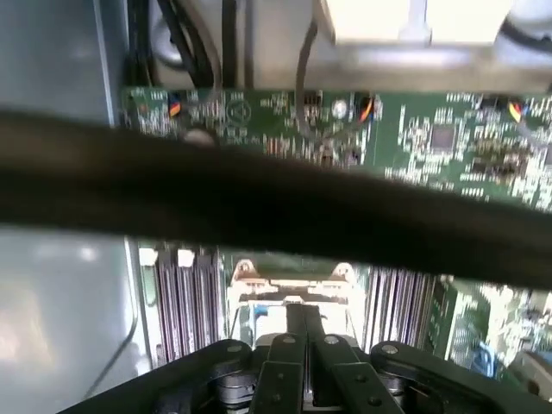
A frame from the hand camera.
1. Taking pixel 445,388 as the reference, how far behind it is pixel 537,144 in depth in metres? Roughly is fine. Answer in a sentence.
From the camera, pixel 537,144 is more distant than pixel 445,388 by 0.08m.
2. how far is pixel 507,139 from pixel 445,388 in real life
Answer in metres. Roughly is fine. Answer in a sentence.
Going straight from pixel 445,388 to pixel 507,139 covers 0.13m.
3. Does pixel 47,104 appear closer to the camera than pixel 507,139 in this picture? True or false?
true
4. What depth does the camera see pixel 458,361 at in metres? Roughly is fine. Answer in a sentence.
The z-distance from the camera to pixel 458,361 is 0.21m.
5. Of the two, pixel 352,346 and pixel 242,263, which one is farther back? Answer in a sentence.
Depth comparison of pixel 352,346 and pixel 242,263: the farther is pixel 242,263.
